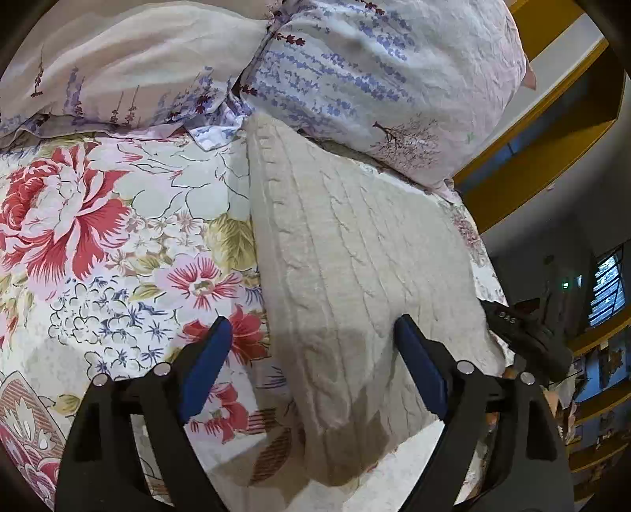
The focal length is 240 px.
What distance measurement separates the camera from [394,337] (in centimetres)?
12.1

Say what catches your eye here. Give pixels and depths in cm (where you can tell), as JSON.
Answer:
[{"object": "lavender-print pillow", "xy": [374, 78], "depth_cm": 19.2}, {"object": "cream cable-knit garment", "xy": [355, 283]}, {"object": "floral bedsheet", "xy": [118, 244], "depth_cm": 10.1}, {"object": "pale pink pillow", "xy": [130, 67]}]

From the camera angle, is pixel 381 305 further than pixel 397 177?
No

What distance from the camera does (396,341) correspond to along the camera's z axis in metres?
0.120

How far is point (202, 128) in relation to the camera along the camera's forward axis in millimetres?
170

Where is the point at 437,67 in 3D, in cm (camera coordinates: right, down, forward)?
(14.0, -21.4, 18.3)

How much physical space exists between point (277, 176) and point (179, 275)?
79mm

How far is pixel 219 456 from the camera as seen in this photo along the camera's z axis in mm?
80

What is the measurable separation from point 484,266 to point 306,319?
1.571ft

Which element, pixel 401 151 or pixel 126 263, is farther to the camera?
pixel 401 151

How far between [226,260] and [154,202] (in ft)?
0.197

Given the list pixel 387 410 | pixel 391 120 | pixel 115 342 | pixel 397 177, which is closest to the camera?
pixel 115 342

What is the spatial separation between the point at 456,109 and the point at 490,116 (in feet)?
0.328

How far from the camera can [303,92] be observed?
0.193m

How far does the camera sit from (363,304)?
0.389 feet

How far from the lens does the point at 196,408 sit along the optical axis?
0.216ft

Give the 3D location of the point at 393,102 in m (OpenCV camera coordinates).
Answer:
(0.088, -0.172, 0.218)

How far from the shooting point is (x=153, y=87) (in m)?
0.110
